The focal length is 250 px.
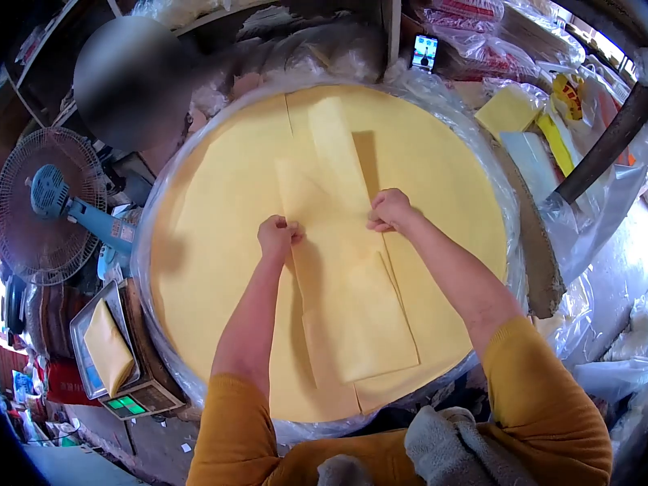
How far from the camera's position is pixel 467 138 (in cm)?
52.0

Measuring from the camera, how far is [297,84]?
2.070ft

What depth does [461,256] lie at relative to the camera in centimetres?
31.1

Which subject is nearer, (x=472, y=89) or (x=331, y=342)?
(x=331, y=342)

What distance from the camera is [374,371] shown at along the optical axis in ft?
1.318

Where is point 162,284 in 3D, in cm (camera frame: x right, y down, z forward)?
(-39.1, 10.0, 50.5)

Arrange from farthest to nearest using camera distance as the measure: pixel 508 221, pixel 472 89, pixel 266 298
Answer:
pixel 472 89 → pixel 508 221 → pixel 266 298

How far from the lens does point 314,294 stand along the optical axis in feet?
1.558

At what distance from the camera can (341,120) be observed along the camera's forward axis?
1.653ft

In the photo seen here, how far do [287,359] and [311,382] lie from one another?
0.062 metres

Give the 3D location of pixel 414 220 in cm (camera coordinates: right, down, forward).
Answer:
(14.1, -3.5, 37.2)

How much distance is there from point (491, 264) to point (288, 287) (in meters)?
0.430

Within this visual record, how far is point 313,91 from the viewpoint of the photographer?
0.619 metres

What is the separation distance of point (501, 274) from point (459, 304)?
220 mm

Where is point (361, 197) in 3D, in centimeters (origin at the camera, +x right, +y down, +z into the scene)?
(7.7, -9.4, 50.7)

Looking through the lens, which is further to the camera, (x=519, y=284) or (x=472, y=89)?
(x=472, y=89)

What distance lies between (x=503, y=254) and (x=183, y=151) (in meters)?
0.859

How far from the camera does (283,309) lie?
474 mm

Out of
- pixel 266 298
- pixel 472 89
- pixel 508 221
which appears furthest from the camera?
pixel 472 89

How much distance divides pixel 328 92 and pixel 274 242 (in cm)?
46.1

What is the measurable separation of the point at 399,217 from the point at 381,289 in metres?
0.151

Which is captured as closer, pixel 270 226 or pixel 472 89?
pixel 270 226

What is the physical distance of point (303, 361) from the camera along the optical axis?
422 mm
